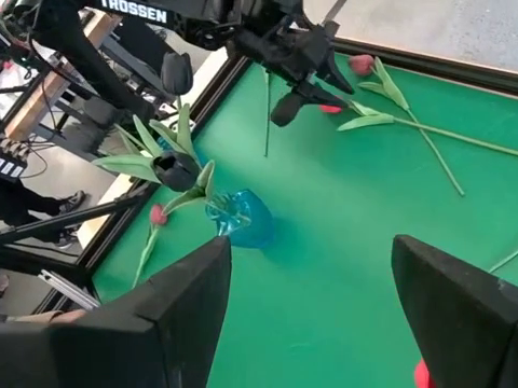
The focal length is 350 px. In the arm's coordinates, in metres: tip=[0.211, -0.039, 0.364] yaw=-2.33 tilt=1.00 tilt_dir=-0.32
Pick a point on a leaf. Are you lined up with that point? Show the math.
Leaf: at (133, 165)
Where the gripper would land if lowered vertically: (483, 348)
Error right in the image ~ -0.324 m
Error up in the image ~ 0.216 m
Image right, in the arm's axes = (cos(yaw), sin(yaw)) = (cos(-2.33), sin(-2.33)) = (-0.688, -0.725)
Image up, in the arm's axes = (-sin(yaw), cos(yaw)) = (0.725, -0.688)
Move = error right * image right + error up * image up = -0.324 * (-0.688, -0.725) + 0.216 * (0.725, -0.688) = (0.380, 0.086) m
Target = tip + move = (0.211, -0.039) + (0.380, 0.086) = (0.591, 0.047) m
Length of the move = sqrt(0.380**2 + 0.086**2) = 0.390 m
Lined up (within 0.02 m)? 0.390 >= 0.02, so no
